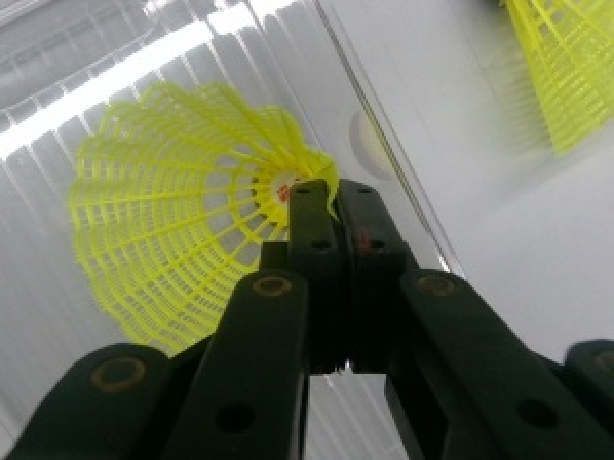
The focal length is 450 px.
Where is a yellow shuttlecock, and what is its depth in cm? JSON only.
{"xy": [192, 161], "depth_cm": 16.3}
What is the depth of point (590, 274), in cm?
20.9
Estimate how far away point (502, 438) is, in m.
0.049
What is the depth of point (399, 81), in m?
0.191
